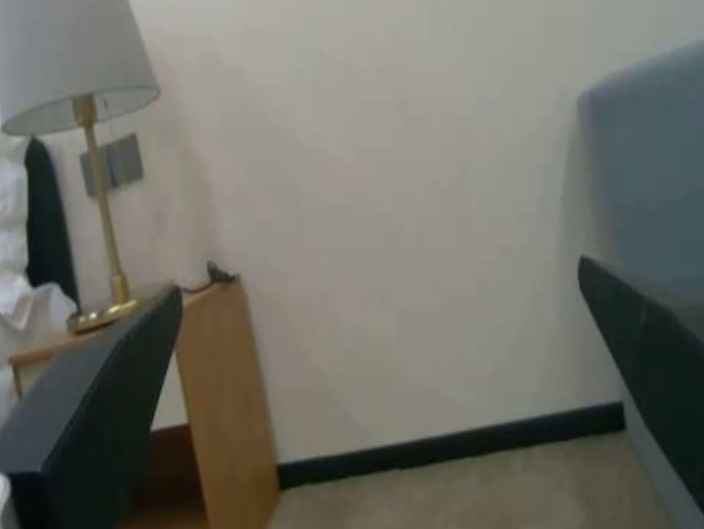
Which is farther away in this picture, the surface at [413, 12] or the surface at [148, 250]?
The surface at [148, 250].
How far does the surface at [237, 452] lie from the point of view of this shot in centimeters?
110.0 cm.
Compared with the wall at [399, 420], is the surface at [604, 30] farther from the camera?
No.
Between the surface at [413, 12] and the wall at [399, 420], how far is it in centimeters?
71.7 cm.
